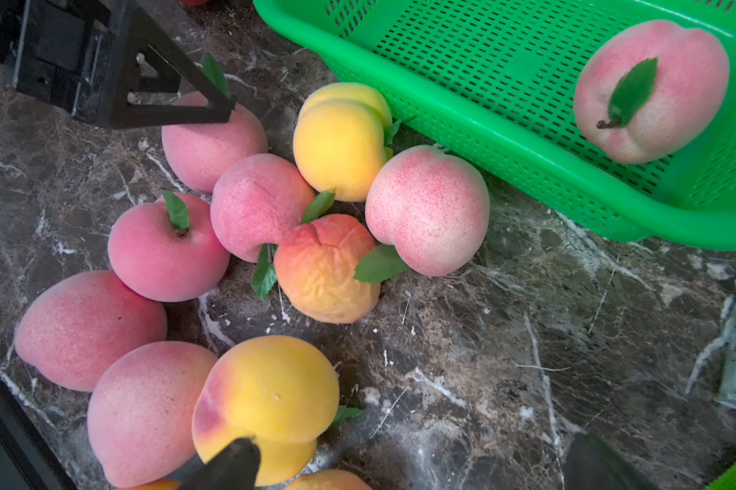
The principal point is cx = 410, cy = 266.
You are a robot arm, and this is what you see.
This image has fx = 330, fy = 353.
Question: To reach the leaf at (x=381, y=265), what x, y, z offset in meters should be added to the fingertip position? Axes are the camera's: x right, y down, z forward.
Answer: -0.021, -0.050, 0.120

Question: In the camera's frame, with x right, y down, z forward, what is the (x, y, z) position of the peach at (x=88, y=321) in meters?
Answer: -0.218, 0.036, 0.222

